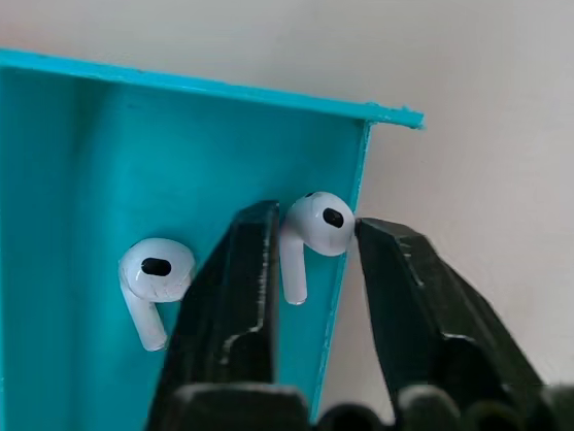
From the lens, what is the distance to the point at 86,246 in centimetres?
10.4

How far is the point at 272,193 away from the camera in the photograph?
10.7 cm

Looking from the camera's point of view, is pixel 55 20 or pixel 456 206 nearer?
pixel 55 20

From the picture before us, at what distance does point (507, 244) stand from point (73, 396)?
133 mm

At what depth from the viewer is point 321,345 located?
0.383ft

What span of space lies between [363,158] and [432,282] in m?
0.04

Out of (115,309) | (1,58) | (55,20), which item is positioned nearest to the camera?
(1,58)

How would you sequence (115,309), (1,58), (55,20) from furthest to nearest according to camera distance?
(115,309) > (55,20) > (1,58)

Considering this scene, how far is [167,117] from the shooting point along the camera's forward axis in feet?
0.33

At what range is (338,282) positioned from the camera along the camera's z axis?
0.11 meters

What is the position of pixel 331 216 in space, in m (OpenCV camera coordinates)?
(0.011, 0.000, 0.097)

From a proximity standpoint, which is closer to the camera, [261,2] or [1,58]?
[1,58]

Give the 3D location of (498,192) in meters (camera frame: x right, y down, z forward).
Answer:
(0.062, -0.007, 0.117)

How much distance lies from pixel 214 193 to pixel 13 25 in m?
0.06

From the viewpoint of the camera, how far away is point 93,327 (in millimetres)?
112

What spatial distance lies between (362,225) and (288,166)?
2.6 cm

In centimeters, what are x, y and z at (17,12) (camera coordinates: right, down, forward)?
(-6.1, -4.6, 8.9)

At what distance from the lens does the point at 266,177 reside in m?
0.11

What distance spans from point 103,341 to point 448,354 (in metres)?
0.09

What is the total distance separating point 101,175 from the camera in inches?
3.95

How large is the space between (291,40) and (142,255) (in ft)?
0.21

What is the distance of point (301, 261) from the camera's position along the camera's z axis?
105 mm

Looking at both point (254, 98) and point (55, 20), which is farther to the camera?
point (55, 20)
